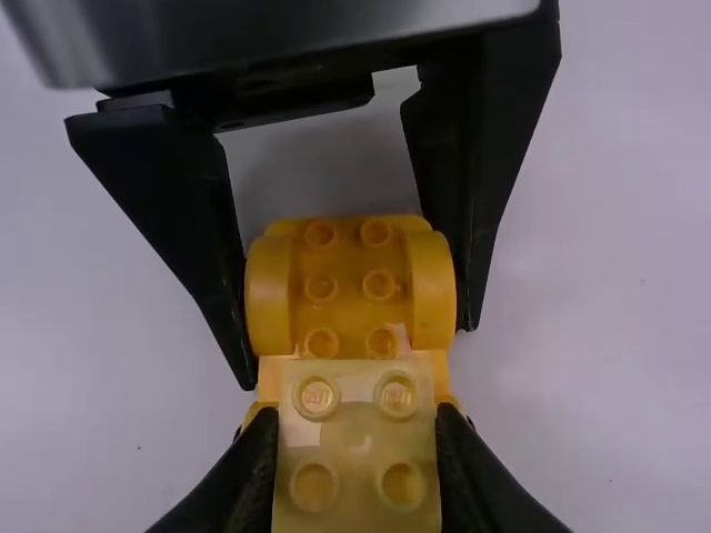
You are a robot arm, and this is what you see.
What is the current distance between the fingertips and the pale yellow two-by-two block near (356, 451)? 0.7 centimetres
